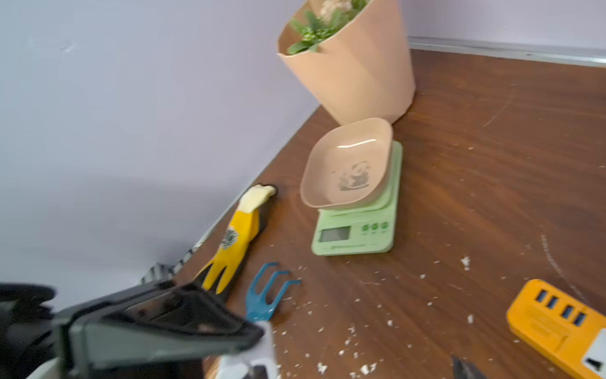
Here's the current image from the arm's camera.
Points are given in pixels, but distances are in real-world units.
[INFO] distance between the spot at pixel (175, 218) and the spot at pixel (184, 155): 0.142 m
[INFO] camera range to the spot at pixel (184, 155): 0.688 m
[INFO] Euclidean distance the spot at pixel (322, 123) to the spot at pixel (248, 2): 0.264 m
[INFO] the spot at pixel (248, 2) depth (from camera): 0.648 m
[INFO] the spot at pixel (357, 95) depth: 0.466 m
